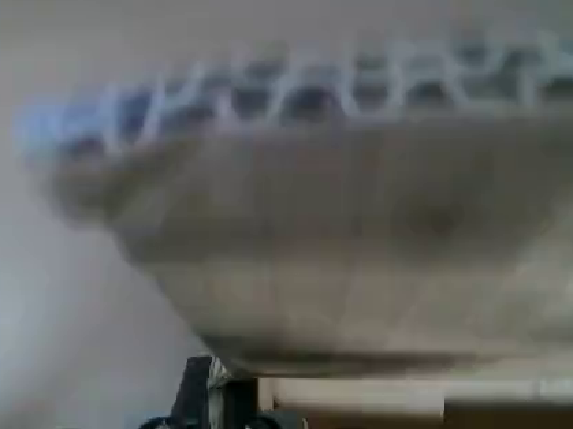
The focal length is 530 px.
Is the gap between the camera and pixel 37,411 smaller than 30 inches? Reply YES or NO. YES
Pixel 157,260 from pixel 553,196, distance, in inches? Round it. 9 inches
Say which is nearer to the lens: pixel 157,260 or pixel 436,160. pixel 436,160
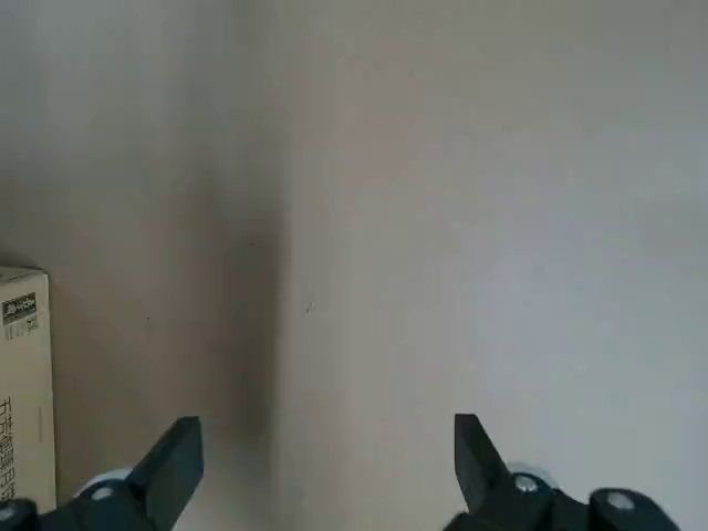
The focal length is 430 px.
Is the gap between the camera and pixel 647,483 smaller than 30 inches? Reply YES or NO. YES
Pixel 252,83 from pixel 138,340, distance, in inches? Round it. 13 inches
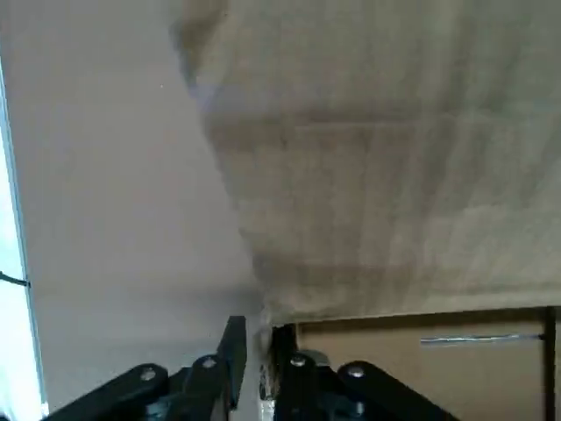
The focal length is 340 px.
Is the gap between the camera and pixel 383,91 smaller than 20 inches? Reply YES or NO. YES
Pixel 138,190 from pixel 61,280, distance, in inches? Round it. 5 inches
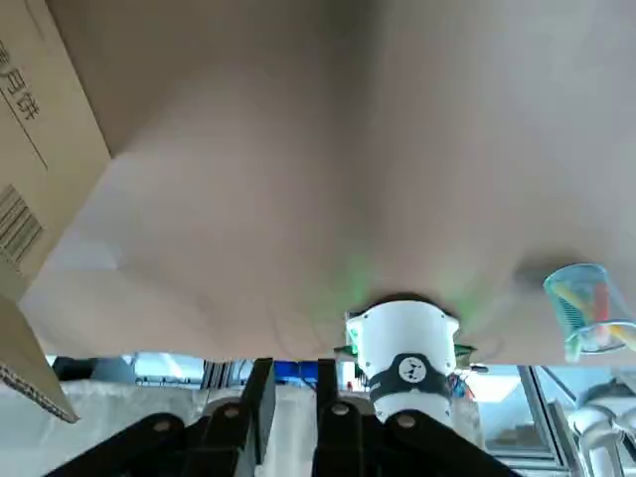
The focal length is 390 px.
Is the gap between the camera and pixel 274,18 smaller than 8 inches? Reply YES or NO. NO
Pixel 580,111 from pixel 14,133, distance, in inches? Round it. 19 inches
